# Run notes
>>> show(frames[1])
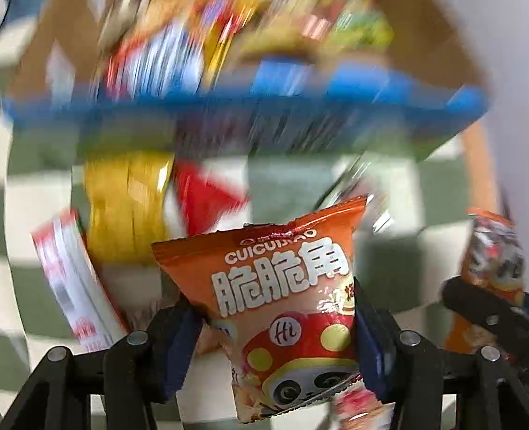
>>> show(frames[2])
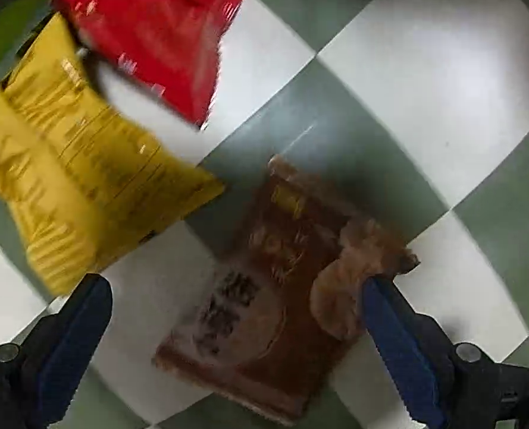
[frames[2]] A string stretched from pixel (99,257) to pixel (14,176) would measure 47 mm.
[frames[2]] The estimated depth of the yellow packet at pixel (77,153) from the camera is 112 mm.
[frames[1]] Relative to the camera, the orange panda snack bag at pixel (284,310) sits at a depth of 90 mm.
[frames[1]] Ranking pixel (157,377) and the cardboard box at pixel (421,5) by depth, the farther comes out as the cardboard box at pixel (421,5).
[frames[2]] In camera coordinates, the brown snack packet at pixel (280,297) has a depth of 120 mm.
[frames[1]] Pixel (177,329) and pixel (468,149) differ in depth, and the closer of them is pixel (177,329).
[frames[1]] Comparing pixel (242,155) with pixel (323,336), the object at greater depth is pixel (242,155).
